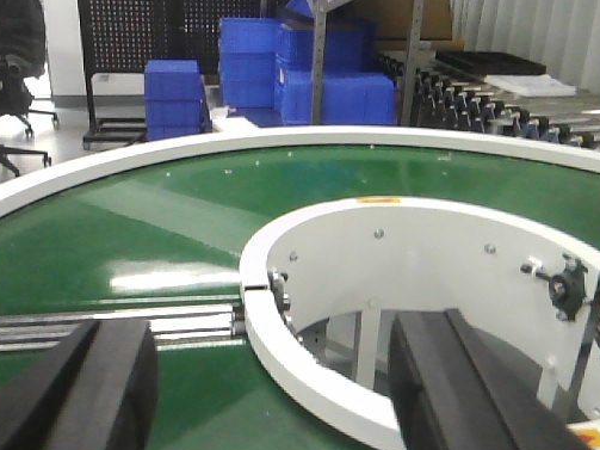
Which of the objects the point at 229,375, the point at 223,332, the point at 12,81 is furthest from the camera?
the point at 12,81

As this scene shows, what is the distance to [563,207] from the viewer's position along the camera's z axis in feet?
4.13

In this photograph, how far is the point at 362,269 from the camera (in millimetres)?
1159

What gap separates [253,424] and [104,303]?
323 millimetres

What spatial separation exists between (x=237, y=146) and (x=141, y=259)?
65.4cm

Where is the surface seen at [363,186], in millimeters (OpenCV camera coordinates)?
(143, -87, 1335)

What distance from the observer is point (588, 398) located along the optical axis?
0.94m

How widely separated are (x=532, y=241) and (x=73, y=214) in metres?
0.84

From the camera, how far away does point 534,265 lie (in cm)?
102.4

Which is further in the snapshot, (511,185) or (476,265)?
(511,185)

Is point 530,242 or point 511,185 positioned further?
point 511,185

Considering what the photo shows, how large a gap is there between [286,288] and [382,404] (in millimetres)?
436

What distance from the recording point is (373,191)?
1.31 metres

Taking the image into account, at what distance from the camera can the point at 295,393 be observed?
65.9 centimetres

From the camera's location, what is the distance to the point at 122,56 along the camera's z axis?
429.6 centimetres

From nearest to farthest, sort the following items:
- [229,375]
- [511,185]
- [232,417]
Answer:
[232,417] < [229,375] < [511,185]

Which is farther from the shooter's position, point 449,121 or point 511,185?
point 449,121

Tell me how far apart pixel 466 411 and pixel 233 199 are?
1159 mm

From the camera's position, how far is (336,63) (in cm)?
316.9

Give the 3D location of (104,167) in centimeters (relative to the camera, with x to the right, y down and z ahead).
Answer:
(-44.6, -13.1, 132.6)

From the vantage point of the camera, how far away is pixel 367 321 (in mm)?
1188

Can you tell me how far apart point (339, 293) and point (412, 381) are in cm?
106.1

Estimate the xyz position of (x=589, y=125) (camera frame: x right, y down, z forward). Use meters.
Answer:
(0.985, -0.339, 2.056)
